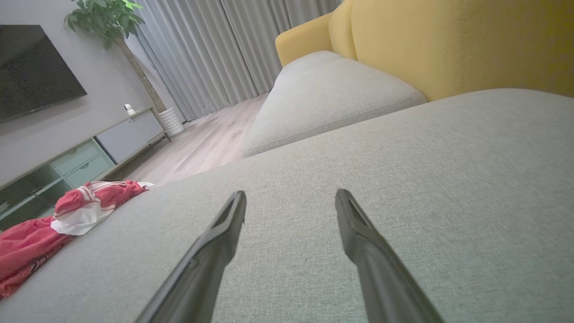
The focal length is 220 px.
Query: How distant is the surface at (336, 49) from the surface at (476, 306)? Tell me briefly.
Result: Somewhere around 2.34 m.
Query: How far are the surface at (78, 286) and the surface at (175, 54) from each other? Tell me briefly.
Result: Around 4.07 m, point to point.
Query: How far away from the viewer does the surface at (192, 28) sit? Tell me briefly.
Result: It's 3.23 m away.
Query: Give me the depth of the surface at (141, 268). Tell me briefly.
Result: That's 0.27 m.
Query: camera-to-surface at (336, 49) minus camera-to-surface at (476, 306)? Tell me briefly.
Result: My estimate is 1.92 m.
